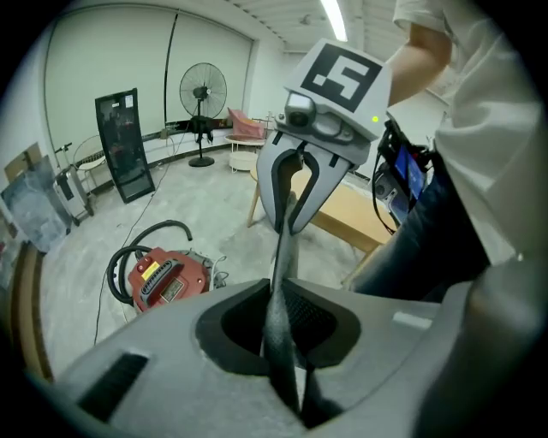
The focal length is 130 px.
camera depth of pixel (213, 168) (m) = 1.79
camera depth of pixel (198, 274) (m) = 0.30
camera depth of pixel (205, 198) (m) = 1.22
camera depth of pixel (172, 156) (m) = 1.74
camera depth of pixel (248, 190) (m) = 1.48
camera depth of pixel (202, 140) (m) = 2.08
